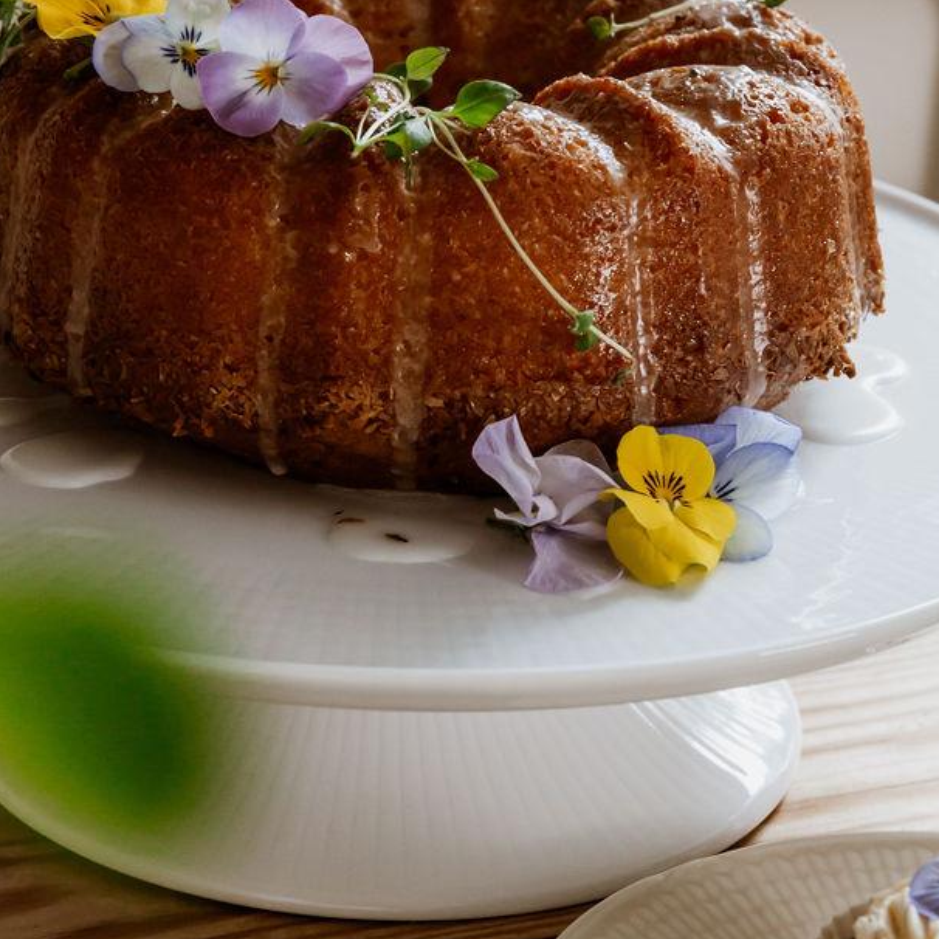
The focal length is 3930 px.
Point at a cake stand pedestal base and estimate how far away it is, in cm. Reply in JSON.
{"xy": [447, 804], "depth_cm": 94.0}
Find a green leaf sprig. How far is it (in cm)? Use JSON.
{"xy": [447, 130], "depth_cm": 89.0}
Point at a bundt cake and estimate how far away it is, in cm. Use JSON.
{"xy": [414, 251], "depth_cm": 89.3}
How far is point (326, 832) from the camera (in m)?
0.931
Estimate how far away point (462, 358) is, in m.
0.896
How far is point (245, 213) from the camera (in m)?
0.898
